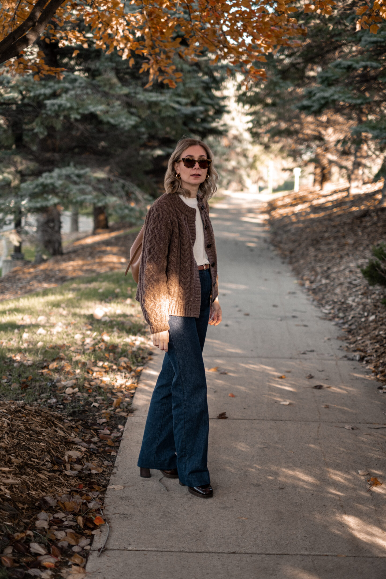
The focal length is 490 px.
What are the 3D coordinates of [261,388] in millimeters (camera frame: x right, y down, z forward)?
(684, 993, 4902)

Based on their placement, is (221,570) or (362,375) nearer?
(221,570)

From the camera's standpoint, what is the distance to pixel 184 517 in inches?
115

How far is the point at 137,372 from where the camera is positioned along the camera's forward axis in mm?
5250

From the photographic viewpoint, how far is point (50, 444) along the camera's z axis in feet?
11.5

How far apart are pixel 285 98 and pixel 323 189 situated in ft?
36.9

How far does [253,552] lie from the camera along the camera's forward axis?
2.65 meters

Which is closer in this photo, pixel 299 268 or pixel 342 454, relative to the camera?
pixel 342 454

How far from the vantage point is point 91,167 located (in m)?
12.0

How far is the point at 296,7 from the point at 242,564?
4519mm

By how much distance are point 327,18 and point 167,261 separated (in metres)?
6.87

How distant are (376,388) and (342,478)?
1732mm

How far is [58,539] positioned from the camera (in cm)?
269

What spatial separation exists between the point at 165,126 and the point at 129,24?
7490 millimetres

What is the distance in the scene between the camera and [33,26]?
355 cm

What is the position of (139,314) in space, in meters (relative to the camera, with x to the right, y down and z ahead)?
(-0.79, 0.37, 7.23)

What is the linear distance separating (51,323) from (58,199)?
4967 millimetres

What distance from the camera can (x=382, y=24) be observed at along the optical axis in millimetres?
6137

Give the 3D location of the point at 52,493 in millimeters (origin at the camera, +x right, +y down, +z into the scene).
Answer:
(-875, 1272, 3043)

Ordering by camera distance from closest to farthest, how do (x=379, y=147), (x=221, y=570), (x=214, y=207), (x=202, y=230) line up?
(x=221, y=570) → (x=202, y=230) → (x=379, y=147) → (x=214, y=207)

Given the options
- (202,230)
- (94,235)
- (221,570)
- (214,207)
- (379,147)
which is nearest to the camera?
(221,570)

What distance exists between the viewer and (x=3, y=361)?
5.21 meters

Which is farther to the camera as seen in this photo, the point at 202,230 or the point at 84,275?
the point at 84,275
